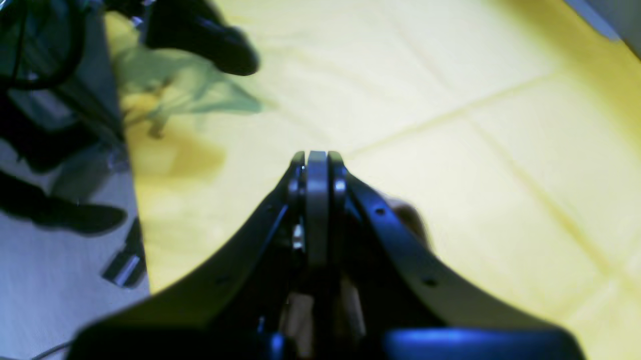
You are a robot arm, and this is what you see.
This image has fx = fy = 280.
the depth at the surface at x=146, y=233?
Somewhere near 10.2 in.
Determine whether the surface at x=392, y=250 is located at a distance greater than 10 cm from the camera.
no
